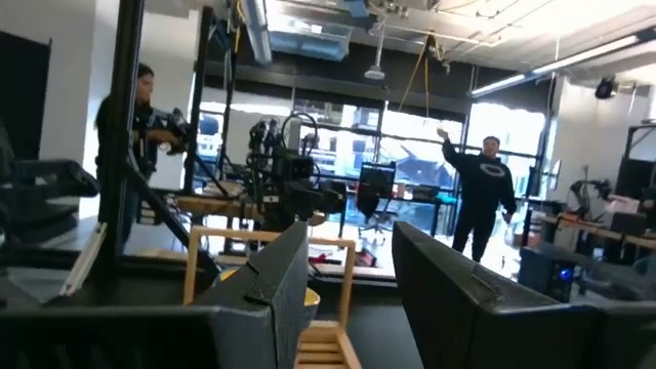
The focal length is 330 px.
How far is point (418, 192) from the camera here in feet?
14.709

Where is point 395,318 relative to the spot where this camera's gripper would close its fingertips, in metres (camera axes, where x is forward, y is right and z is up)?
(0.477, 0.108, -0.217)

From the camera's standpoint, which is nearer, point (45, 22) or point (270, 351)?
point (270, 351)

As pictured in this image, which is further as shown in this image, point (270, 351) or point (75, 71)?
point (75, 71)

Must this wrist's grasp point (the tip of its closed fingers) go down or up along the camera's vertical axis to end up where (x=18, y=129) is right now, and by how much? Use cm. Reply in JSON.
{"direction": "up", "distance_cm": 35.2}

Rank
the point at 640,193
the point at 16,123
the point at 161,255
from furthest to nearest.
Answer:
the point at 640,193
the point at 16,123
the point at 161,255

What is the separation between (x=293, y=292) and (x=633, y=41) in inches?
163.05

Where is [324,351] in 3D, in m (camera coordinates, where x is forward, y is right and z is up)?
(0.459, -0.005, -0.230)

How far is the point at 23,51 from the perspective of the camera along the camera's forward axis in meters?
2.013

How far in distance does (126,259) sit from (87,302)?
17.9cm

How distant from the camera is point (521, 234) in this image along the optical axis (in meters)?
3.446

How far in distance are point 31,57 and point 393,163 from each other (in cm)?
376.1

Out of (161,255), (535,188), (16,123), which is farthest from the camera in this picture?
(535,188)

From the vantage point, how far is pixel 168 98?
3244 millimetres

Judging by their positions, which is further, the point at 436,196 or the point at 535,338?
the point at 436,196

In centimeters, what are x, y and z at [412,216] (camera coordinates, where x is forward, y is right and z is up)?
(448.9, 113.8, -43.3)

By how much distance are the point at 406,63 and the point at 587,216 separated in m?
2.874

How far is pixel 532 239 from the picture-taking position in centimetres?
331.1

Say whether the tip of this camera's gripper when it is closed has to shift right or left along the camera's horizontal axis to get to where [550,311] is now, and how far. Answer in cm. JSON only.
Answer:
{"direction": "right", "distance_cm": 1.9}

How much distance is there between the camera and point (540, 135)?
4338 millimetres

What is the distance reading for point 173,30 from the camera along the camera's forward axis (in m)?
3.248

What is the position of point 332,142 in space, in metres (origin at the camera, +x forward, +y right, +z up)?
(4.527, 0.065, 0.561)

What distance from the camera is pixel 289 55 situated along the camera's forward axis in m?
4.555

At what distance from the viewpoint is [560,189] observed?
4.044m

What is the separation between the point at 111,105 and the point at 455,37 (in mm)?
4276

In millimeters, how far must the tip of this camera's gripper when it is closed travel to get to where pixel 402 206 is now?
4511

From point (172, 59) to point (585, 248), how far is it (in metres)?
4.185
